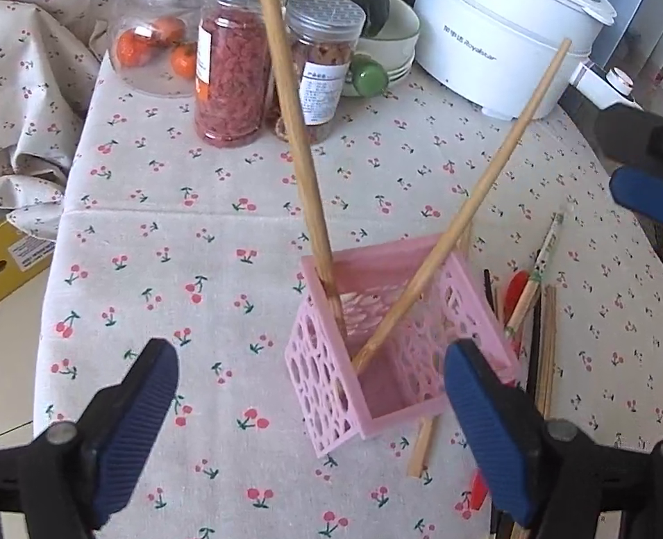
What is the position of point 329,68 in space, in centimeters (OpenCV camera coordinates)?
(0.0, -14.6, 28.8)

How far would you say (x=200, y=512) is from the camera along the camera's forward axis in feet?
0.631

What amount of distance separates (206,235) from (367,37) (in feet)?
0.785

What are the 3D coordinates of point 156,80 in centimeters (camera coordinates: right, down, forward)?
(-15.9, -17.1, 33.8)

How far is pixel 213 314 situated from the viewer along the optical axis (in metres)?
0.255

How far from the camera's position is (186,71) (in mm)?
332

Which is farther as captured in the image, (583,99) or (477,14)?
(583,99)

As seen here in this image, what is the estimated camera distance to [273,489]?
0.209 m

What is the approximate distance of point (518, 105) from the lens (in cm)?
42.6

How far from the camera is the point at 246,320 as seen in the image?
0.850ft

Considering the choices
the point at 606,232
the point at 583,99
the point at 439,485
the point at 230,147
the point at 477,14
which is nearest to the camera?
the point at 439,485

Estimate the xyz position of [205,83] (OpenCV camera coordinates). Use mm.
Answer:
(-91, -135, 280)

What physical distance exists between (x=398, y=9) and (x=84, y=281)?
40.0cm

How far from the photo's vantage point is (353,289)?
0.663 feet

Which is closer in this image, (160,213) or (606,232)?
(160,213)

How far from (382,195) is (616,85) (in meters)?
0.312

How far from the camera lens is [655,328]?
33.5 cm

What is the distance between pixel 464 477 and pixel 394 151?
0.276 m

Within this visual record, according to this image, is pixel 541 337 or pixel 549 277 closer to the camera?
pixel 541 337

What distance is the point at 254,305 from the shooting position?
0.265 m

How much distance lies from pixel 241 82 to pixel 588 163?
43.0cm

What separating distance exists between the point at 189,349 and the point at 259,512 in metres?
0.103

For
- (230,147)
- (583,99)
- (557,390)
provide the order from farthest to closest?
(583,99) → (230,147) → (557,390)
